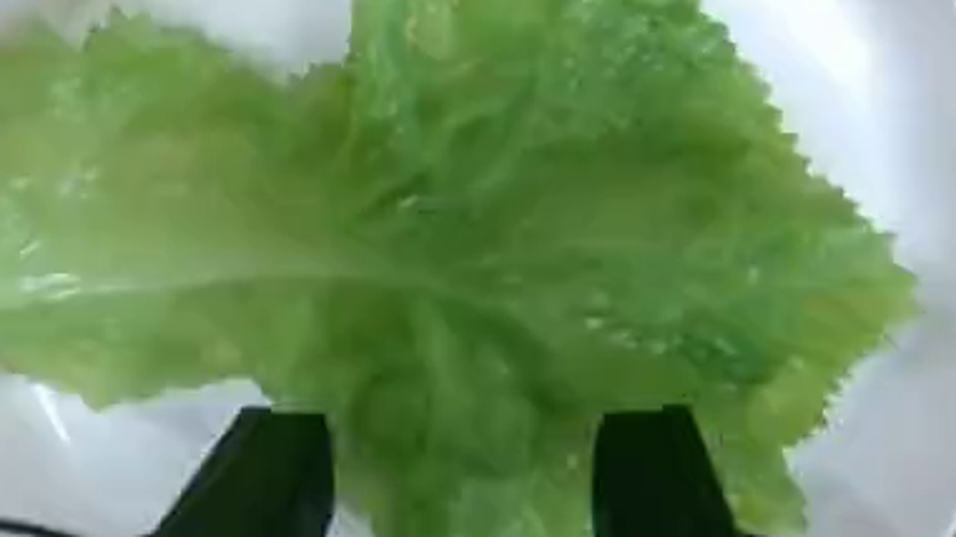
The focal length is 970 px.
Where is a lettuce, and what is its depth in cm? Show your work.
Position in the image: (513, 222)
Opposite edges: (13, 44), (794, 441)
Size in pixels = sqrt((794 - 13)^2 + (441 - 44)^2) = 876 px
Actual size: about 14.4 cm
Distance = focal length * actual size / size in pixels = 970 * 14.4 / 876 = 15.9 cm
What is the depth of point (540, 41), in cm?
15.5
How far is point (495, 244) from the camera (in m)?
0.155
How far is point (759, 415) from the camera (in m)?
0.168
